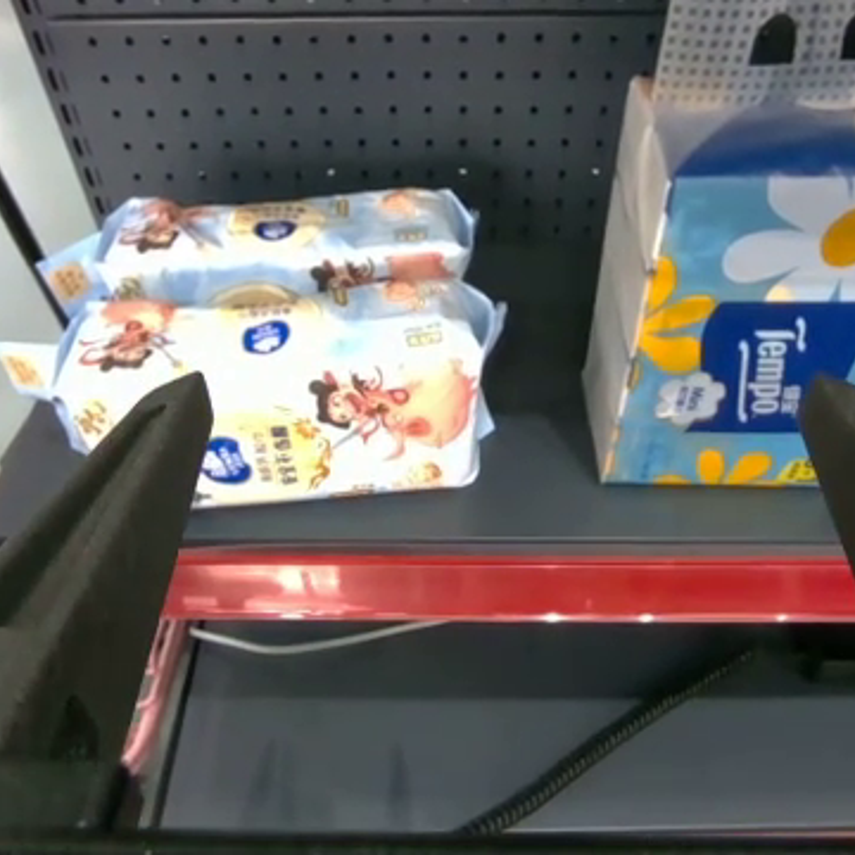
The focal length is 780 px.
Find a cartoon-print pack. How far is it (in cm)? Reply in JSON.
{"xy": [340, 378], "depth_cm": 38.2}
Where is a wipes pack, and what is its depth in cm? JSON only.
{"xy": [806, 174], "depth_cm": 31.6}
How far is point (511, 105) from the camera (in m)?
0.545
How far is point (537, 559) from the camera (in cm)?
43.2
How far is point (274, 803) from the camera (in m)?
0.727
